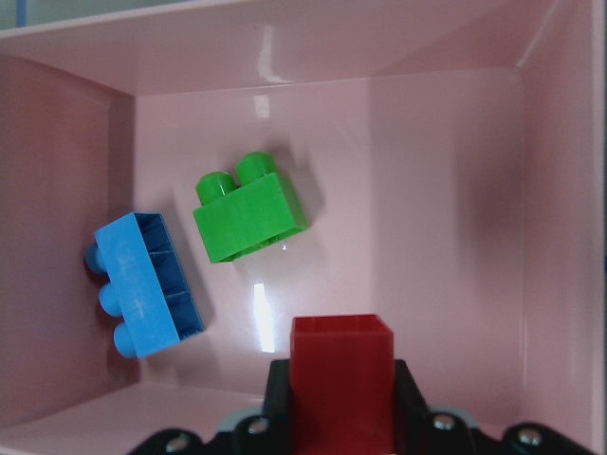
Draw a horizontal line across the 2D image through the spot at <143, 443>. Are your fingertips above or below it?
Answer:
above
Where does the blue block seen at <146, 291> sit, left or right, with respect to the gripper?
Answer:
left
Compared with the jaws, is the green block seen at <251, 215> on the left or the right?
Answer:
left
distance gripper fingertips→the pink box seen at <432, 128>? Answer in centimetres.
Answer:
18.7
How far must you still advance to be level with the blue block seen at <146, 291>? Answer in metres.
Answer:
0.143
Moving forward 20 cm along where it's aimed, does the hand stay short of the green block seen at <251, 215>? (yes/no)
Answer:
no
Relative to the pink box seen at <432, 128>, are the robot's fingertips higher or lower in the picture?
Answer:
lower
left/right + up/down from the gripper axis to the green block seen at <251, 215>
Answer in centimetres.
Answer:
left: 4.6, then up: 5.1
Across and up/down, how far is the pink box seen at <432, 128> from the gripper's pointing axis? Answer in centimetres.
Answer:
right: 7.0, then up: 10.7
